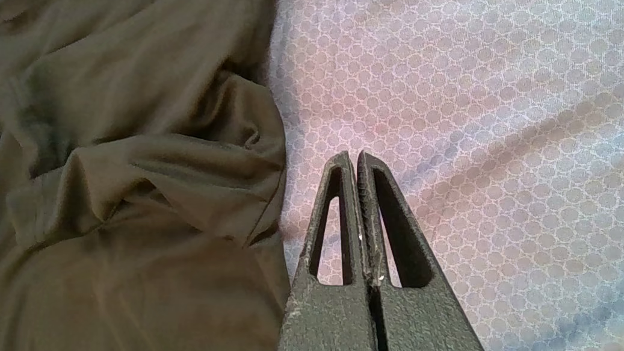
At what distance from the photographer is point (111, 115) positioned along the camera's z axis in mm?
260

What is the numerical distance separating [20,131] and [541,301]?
1.089 ft

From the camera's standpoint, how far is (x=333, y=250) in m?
0.227

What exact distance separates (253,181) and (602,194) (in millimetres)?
169

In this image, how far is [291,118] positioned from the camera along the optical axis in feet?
0.749

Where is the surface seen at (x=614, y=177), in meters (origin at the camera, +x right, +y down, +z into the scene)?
(0.135, 0.001, 0.167)

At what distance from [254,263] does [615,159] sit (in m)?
0.186

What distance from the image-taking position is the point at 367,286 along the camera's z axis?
82 mm

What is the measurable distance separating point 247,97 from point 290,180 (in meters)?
0.052

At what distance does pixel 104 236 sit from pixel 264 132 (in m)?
0.149

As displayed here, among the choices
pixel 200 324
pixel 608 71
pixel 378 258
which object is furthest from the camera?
pixel 200 324

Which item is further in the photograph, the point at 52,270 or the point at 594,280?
the point at 52,270

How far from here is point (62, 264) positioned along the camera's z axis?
0.298 m

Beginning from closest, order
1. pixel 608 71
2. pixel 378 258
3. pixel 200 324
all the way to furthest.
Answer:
pixel 378 258
pixel 608 71
pixel 200 324

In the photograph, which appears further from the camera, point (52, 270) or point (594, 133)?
point (52, 270)

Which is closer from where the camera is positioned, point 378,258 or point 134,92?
point 378,258

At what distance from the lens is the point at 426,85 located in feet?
0.640

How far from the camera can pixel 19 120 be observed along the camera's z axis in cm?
26.9

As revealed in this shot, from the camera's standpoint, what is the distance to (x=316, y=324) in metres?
0.073

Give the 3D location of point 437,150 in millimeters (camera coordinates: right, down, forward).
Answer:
(63, -13, 194)

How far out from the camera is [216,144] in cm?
21.1

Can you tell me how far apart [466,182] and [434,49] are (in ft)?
0.227

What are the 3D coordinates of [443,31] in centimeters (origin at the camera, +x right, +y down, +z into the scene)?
(6.6, -7.3, 19.0)
